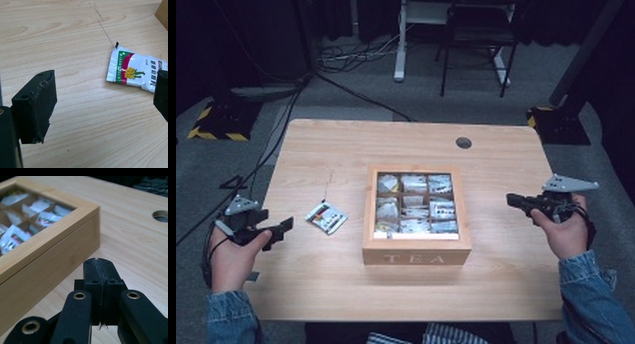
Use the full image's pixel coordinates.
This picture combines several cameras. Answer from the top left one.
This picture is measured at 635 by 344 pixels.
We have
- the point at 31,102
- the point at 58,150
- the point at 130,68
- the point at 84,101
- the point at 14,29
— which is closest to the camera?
the point at 31,102

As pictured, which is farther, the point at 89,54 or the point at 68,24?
the point at 68,24

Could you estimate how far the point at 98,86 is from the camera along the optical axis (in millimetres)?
182

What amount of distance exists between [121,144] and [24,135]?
105 mm

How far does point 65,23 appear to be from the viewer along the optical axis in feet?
0.76

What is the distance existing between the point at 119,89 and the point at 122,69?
2.6cm

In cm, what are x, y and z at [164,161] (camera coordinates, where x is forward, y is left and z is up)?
(14.6, -8.1, -7.8)

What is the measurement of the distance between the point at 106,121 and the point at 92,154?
36 millimetres

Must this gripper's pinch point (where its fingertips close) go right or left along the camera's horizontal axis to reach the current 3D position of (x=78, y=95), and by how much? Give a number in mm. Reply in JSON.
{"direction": "left", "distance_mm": 24}

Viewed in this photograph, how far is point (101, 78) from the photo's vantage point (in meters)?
0.19

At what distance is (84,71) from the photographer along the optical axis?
0.19 meters

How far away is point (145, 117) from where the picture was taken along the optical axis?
0.17m

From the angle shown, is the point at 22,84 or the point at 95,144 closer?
the point at 95,144

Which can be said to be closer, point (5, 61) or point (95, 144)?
point (95, 144)

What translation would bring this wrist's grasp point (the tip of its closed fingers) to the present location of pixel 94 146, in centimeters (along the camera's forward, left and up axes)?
(3.6, 0.8, -5.5)

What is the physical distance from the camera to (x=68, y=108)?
16.4 centimetres

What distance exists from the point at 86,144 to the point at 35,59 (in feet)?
0.39

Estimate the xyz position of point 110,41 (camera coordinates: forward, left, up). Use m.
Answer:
(0.223, -0.040, 0.063)

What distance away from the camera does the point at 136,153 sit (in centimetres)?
14.8

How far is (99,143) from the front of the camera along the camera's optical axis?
15.0 cm

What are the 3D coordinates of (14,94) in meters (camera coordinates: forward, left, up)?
(0.166, 0.074, -0.012)

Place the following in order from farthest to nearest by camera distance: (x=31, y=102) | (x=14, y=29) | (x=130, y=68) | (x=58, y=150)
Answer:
(x=14, y=29), (x=130, y=68), (x=58, y=150), (x=31, y=102)

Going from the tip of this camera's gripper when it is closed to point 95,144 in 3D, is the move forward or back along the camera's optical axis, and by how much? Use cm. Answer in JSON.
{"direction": "forward", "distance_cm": 3.7}

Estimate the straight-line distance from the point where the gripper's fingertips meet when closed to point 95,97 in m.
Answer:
0.06

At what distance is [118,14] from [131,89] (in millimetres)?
150

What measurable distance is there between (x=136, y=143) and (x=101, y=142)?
0.04 meters

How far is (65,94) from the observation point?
6.80 inches
